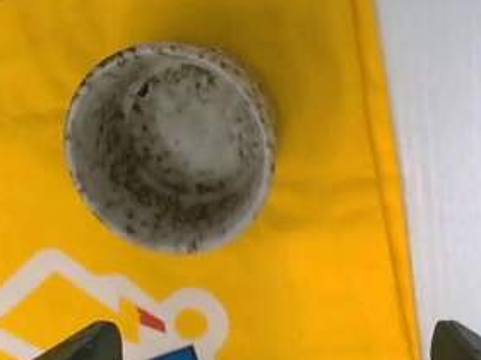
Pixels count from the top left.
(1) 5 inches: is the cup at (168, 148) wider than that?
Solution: nope
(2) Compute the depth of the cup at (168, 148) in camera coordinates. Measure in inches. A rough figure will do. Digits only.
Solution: 10
